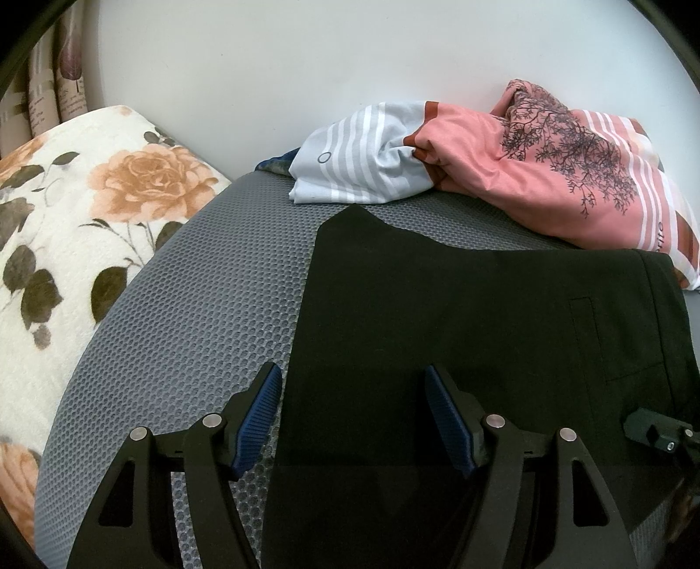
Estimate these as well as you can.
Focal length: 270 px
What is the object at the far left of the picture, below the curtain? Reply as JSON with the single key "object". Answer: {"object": "floral-patterned fabric"}
Depth reading at pixel x=223, y=405? Tell me briefly. Answer: 11.8 centimeters or so.
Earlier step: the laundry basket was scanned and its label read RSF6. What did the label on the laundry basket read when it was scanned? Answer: It read RSF6.
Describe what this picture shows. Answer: A gripper's dark fingers with blue pads reach toward a piece of black clothing on a grey textured surface, with a crumpled pink and pale blue striped cloth behind it and floral fabric to the left.
So how far away from us is pixel x=173, y=135 in this picture? Tell me briefly. Answer: 35.9 centimeters.
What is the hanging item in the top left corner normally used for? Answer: A curtain is normally used to cover a window and block light or give privacy.
